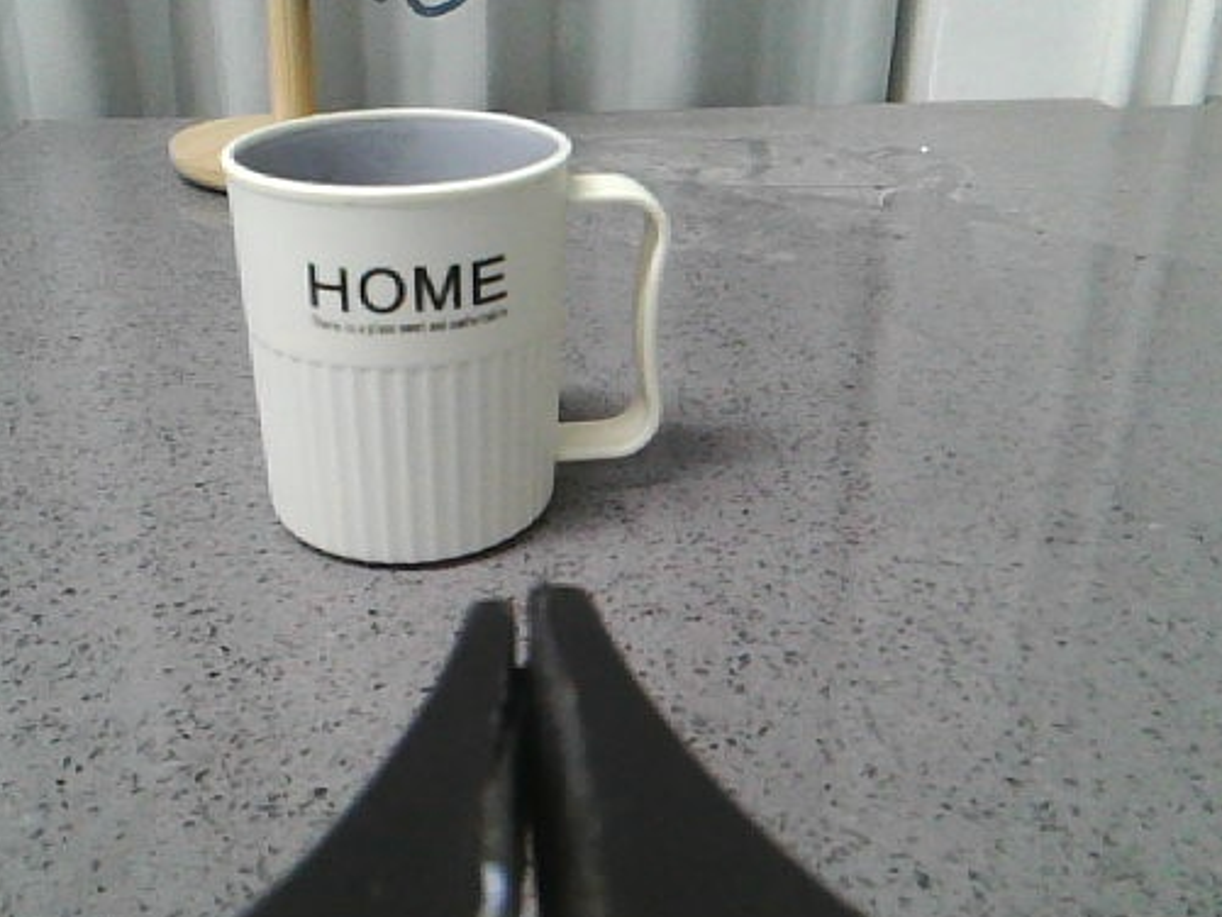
I'm about to grab the cup. How wide is it? Use centimetres. Tell me briefly. roughly 10.4 centimetres
